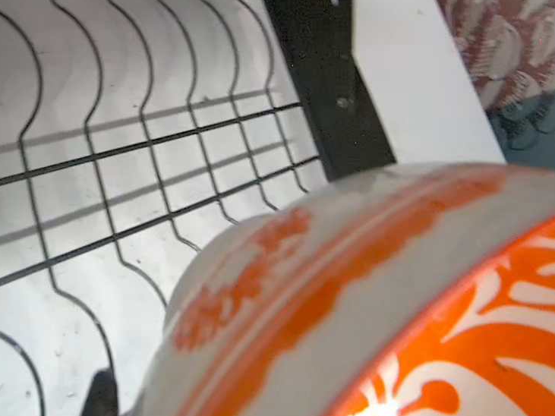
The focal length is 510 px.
Query: How far off is the point at (144, 5) from whoever took this picture?
Result: 0.296 m
Query: From the camera's viewpoint, is the point at (196, 373) closer in than the point at (29, 383)?
Result: yes
Query: The point at (404, 253) is how far from the camera?
Result: 0.068 m
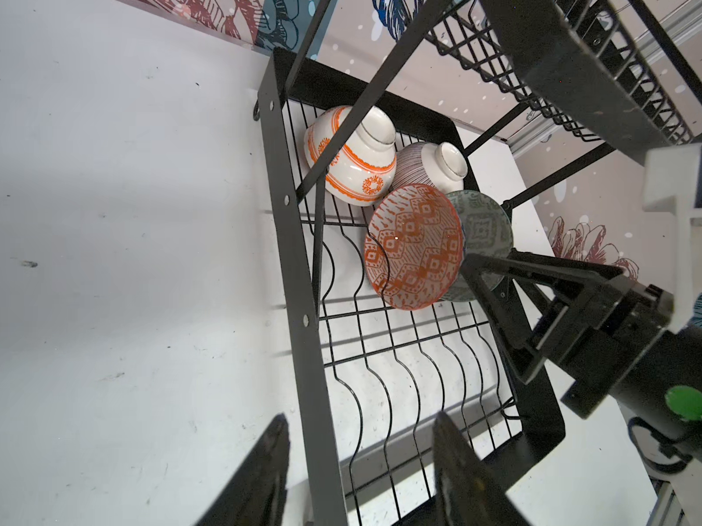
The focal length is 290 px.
Query: How far off is the point at (214, 89) from whoever took this picture?
Result: 0.317 m
Query: From the camera's viewpoint, is the point at (320, 158) closer in than the point at (417, 154)?
Result: yes
Query: The point at (119, 378) is how far from the camera?
Result: 0.202 m
